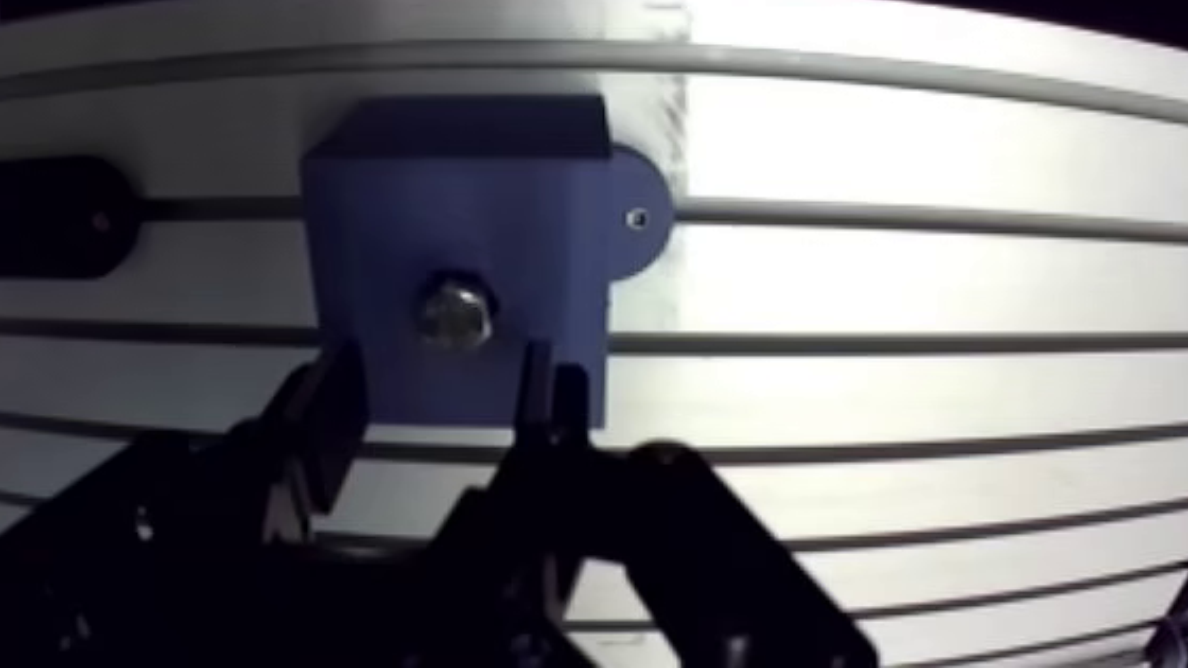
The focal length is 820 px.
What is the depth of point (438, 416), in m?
0.211
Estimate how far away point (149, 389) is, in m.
0.293
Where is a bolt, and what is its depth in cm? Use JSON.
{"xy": [455, 312], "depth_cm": 19.2}
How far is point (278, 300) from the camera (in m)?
0.276
